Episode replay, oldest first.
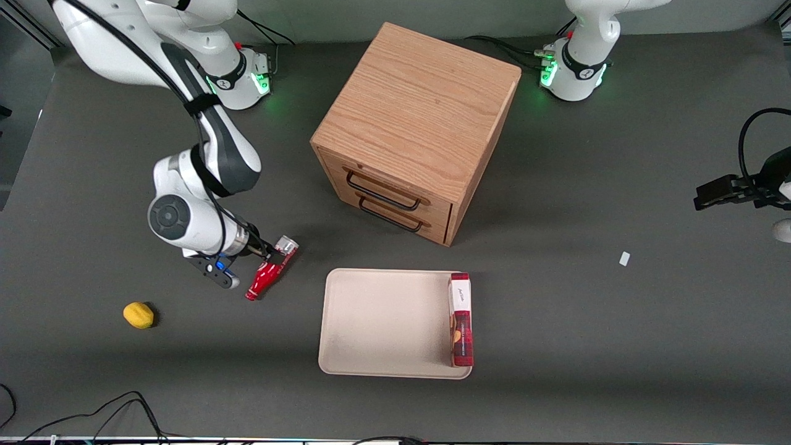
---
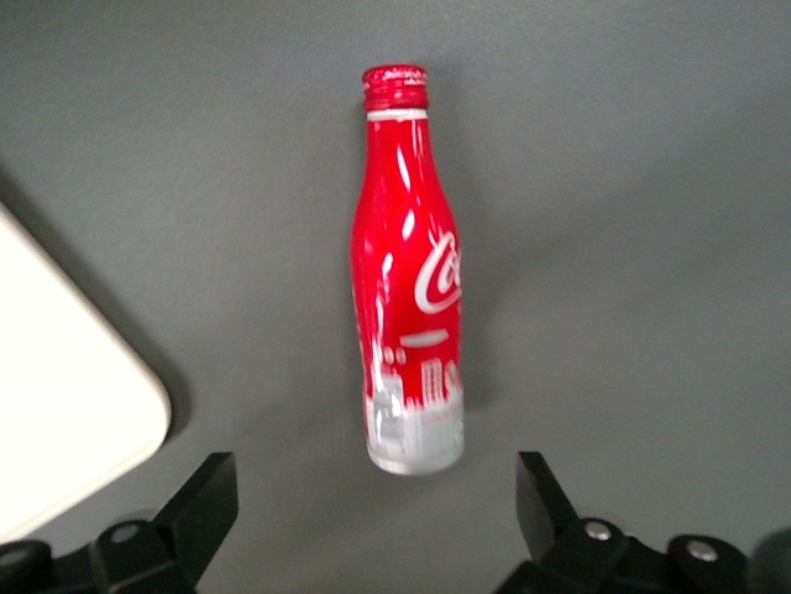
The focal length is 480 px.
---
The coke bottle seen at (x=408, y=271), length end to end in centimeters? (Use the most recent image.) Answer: approximately 17.6 cm
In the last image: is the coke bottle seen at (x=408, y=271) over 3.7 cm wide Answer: yep
